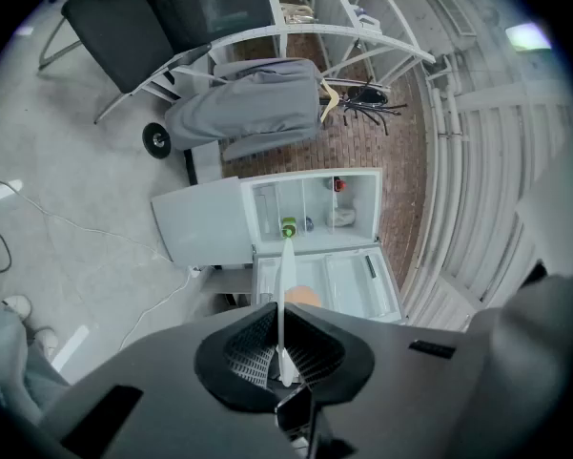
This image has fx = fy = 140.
The camera depth at the fridge shelves located at (312, 212) is 1252 mm.
The distance from the camera to the point at (261, 285) is 688 mm.
The point at (325, 301) is more remote from the camera than the point at (296, 357) by 549 mm.
From the viewpoint of this photo, the point at (259, 139) is 760 mm away.
The range from the camera to the point at (169, 293) is 810 mm.
The range from the camera to the point at (409, 173) is 1217 mm.
